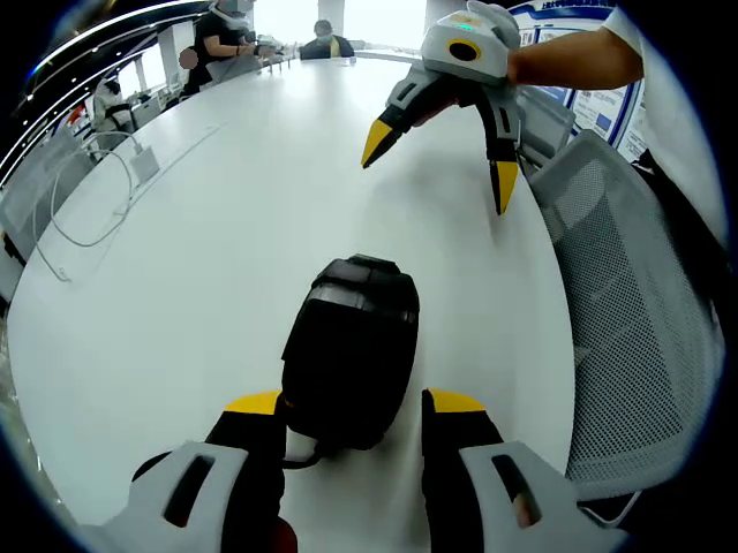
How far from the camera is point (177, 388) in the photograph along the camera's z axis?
0.424 feet

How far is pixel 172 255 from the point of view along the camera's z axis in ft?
0.630

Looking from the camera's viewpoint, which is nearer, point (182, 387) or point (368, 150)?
point (182, 387)

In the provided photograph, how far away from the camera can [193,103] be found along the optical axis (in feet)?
1.889

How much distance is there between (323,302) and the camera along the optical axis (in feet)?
0.248

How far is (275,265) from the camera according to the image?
0.193 meters

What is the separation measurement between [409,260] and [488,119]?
0.156 m

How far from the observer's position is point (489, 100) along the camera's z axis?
0.154 m

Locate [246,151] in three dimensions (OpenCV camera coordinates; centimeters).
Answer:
(-17.5, -19.4, 30.2)

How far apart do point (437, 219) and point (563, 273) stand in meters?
0.177

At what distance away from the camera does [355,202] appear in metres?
0.241

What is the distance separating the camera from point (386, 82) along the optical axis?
0.624m

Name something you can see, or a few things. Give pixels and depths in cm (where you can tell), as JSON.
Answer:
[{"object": "grey mesh chair", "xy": [623, 324]}, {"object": "tape measure", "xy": [352, 351], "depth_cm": 7.1}]

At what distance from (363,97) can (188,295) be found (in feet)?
1.886

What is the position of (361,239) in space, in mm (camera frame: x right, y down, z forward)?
(0, -36, 214)

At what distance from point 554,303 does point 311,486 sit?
262 millimetres

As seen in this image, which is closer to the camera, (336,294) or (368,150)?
(336,294)

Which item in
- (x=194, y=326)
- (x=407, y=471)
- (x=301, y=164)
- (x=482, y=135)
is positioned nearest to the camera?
(x=407, y=471)
